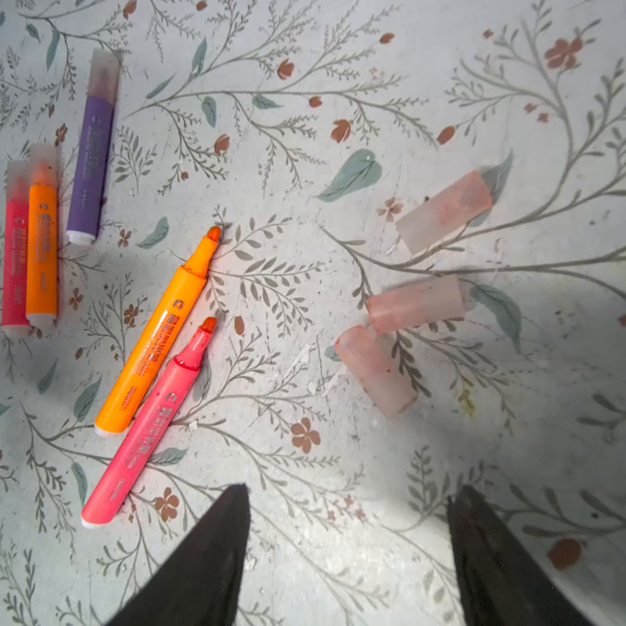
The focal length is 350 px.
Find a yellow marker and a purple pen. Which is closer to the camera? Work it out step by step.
Yellow marker: at (186, 288), depth ≈ 18.3 cm
Purple pen: at (103, 85), depth ≈ 24.4 cm
Comparison: 18.3 < 24.4
Closer to the camera: yellow marker
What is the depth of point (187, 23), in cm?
23.3
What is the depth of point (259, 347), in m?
0.172
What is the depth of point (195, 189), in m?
0.206
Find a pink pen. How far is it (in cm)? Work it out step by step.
Pixel: (161, 405)
Edge pixels: (89, 528), (213, 317)
Size in pixels = √((213 − 89)² + (528 − 317)²) = 245 px
Physical size ≈ 12.1 cm
Depth = focal length × physical size / size in pixels = 350 × 12.1 / 245 = 17.3 cm
